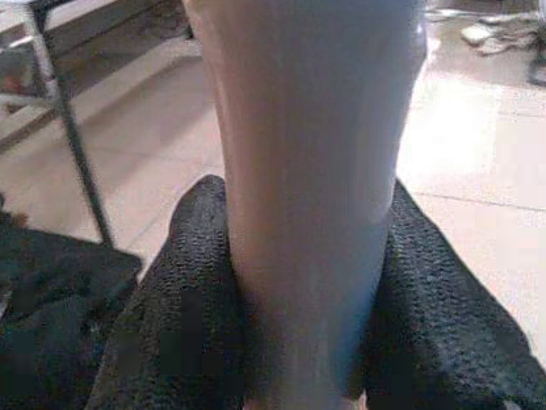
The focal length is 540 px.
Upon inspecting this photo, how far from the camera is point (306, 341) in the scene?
68mm

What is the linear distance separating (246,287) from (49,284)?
85.0 centimetres

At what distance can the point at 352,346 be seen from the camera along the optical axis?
7.0 cm

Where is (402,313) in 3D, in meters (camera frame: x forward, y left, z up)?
(0.064, -0.015, -0.013)

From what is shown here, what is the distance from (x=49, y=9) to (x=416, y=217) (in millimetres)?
986

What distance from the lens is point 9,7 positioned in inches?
33.64

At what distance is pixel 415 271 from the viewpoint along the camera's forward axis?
0.066 metres

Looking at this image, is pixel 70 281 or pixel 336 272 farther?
pixel 70 281

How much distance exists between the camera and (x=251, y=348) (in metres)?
0.072

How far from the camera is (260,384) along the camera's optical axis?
0.075m

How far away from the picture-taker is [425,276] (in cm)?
6.5

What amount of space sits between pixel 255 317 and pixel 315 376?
12 mm

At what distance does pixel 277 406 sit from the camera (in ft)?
0.253

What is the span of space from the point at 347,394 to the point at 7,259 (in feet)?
3.145

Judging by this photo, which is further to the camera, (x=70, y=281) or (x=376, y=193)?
(x=70, y=281)

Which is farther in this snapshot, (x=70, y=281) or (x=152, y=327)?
(x=70, y=281)

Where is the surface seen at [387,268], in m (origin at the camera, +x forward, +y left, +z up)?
(0.068, -0.014, -0.008)
